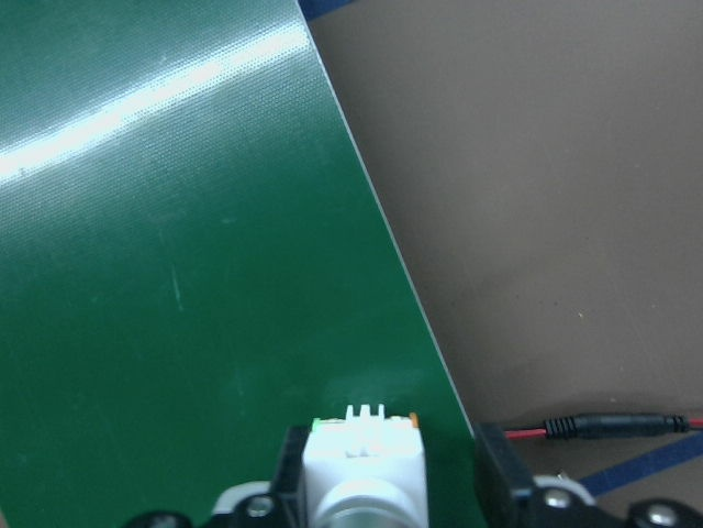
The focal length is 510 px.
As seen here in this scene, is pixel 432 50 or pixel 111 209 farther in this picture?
pixel 432 50

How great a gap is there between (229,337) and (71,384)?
0.180 ft

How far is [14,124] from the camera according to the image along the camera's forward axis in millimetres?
167

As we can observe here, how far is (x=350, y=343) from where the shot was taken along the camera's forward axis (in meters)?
0.169

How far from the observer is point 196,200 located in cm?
16.8

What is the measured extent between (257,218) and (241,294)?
0.026 metres

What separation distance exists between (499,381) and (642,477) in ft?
0.254

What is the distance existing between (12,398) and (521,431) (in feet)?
0.641

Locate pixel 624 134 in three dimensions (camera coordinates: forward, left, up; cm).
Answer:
(22.0, -11.6, 5.6)

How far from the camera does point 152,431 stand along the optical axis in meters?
0.170

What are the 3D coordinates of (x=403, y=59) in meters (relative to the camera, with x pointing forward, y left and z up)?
(0.222, -0.021, 0.089)

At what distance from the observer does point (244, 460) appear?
170 millimetres

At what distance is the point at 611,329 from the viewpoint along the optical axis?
0.739ft

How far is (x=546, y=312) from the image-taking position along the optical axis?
0.226 metres

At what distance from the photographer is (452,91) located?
0.222m

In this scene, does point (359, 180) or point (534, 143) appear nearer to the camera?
point (359, 180)

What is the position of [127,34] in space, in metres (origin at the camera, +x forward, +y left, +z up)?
(0.165, 0.074, 0.075)

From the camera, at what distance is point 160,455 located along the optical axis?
17.0cm

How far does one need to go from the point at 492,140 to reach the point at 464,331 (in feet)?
0.280

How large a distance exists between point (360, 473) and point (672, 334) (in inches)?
6.69
